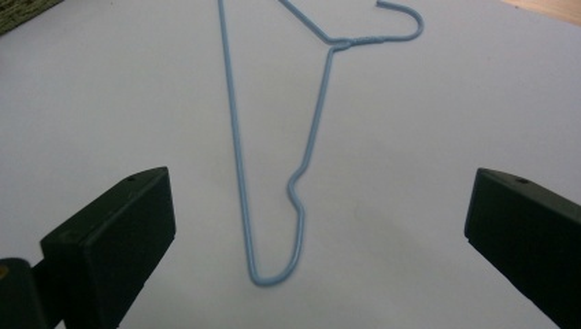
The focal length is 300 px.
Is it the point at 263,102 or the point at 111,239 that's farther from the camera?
The point at 263,102
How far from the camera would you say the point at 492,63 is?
About 27.5 cm
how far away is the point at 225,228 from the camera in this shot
About 21.0 cm
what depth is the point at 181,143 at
About 24.3 cm
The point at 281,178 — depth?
About 22.6 cm
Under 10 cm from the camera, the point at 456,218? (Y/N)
N
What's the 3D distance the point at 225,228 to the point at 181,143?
About 8.3 cm
